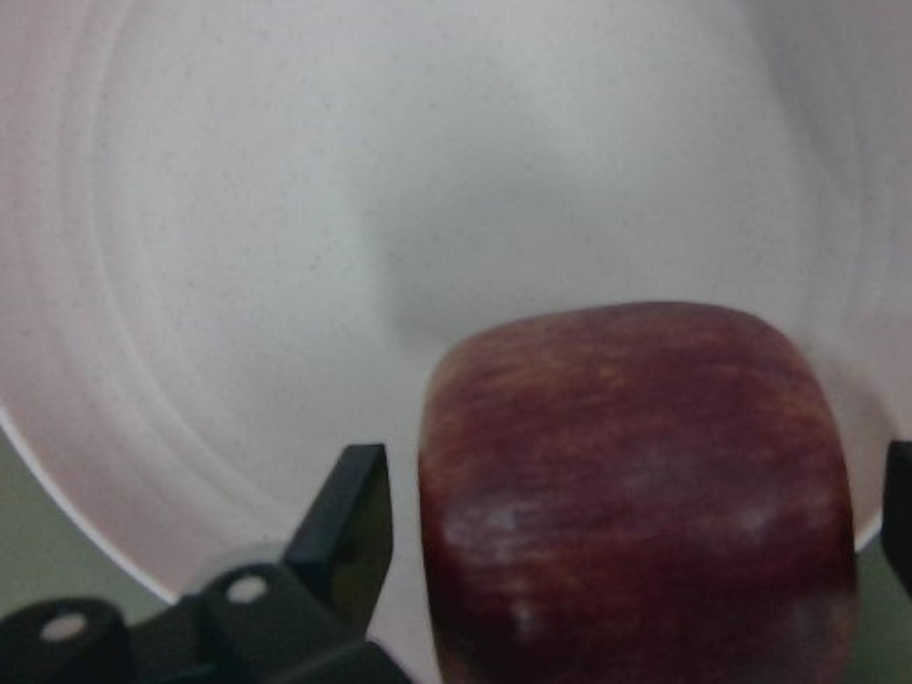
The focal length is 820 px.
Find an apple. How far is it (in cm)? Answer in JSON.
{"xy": [635, 477], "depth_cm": 11.2}
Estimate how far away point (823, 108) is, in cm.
16.1
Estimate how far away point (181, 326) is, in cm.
17.9
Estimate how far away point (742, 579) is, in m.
0.112
